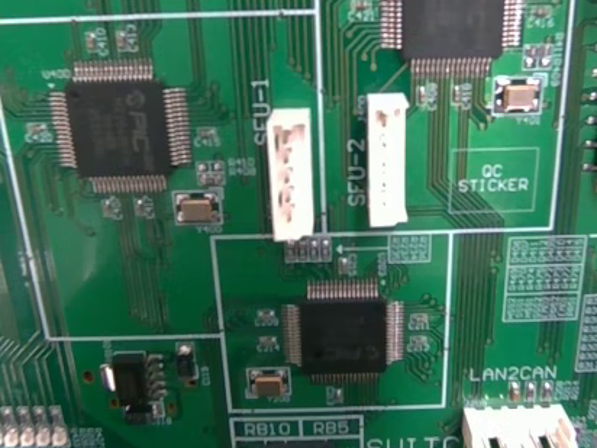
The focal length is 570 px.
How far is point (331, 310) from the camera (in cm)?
6.4
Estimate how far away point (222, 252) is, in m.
0.063
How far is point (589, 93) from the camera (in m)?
0.058
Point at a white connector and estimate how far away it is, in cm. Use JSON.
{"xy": [506, 437], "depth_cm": 6.8}
